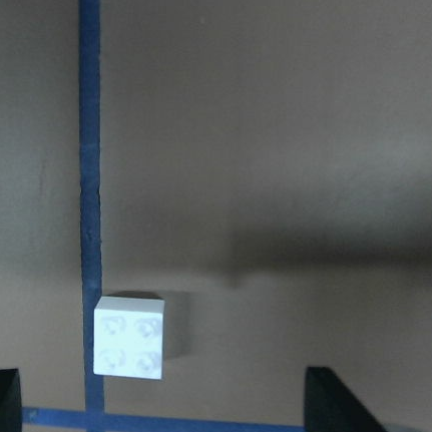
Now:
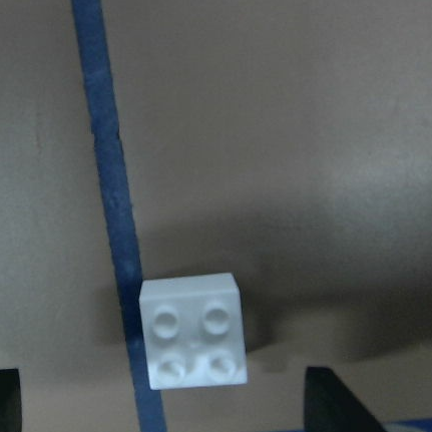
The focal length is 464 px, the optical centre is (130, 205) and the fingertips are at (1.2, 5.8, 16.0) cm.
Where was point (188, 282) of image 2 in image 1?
[132, 302]
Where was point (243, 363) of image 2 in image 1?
[159, 365]
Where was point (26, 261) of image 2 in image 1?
[20, 268]
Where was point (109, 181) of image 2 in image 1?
[87, 222]
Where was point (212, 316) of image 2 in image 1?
[142, 327]
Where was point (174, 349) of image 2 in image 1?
[115, 348]
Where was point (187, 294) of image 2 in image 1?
[129, 311]
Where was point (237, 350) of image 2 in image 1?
[156, 355]
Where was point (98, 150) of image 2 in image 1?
[83, 199]
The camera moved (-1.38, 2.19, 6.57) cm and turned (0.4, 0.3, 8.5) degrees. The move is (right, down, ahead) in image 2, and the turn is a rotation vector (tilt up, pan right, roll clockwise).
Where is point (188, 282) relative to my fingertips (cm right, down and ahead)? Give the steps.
Match in image 1: (132, 302)
Lens distortion: small
With the camera's turn undone = (132, 302) rotated by (-0.4, -0.3, -8.5) degrees = (144, 304)
Parallax in x = 144 - 188 = -44 px
Pixels from centre = 144 - 130 = 14 px
Depth = (focal length * move right - pixels from centre * move ahead) / parallax = (464 * (-1.38) - 14 * 6.57) / (-44) = (-640.32 - 91.98) / (-44) = -732.3 / (-44) = 16.6 cm
Right of the camera = (x - centre x) * depth / focal length = (188 - 130) * 16.6 / 464 = 2.1 cm
Down from the camera = (y - centre y) * depth / focal length = (282 - 205) * 16.6 / 464 = 2.8 cm
From the fingertips = (right, down, depth) - fingertips = (2.1, 2.8, 16.6) - (1.2, 5.8, 16.0) = (0.9, -3.0, 0.6) cm
Between the fingers? no
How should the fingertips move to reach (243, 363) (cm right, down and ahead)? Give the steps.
Match in image 1: (159, 365)
Lens distortion: small
With the camera's turn undone = (159, 365) rotated by (-0.4, -0.3, -8.5) degrees = (180, 363)
Parallax in x = 180 - 243 = -63 px
Pixels from centre = 180 - 130 = 50 px
Depth = (focal length * move right - pixels from centre * move ahead) / parallax = (464 * (-1.38) - 50 * 6.57) / (-63) = (-640.32 - 328.5) / (-63) = -968.82 / (-63) = 15.4 cm
Right of the camera = (x - centre x) * depth / focal length = (243 - 130) * 15.4 / 464 = 3.8 cm
Down from the camera = (y - centre y) * depth / focal length = (363 - 205) * 15.4 / 464 = 5.2 cm
From the fingertips = (right, down, depth) - fingertips = (3.8, 5.2, 15.4) - (1.2, 5.8, 16.0) = (2.6, -0.6, -0.6) cm
Between the fingers? maybe
